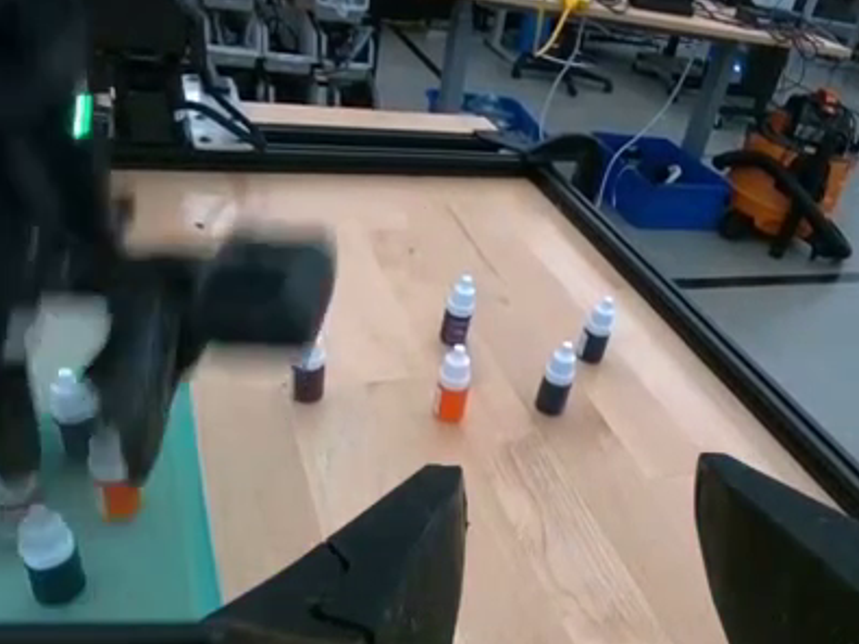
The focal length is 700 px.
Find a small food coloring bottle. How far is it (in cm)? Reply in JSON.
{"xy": [551, 399], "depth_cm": 43.5}
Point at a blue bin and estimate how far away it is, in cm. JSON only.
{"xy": [681, 205], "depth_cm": 277.3}
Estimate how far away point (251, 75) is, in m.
2.057
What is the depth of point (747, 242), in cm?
290.5
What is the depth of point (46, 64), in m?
0.183
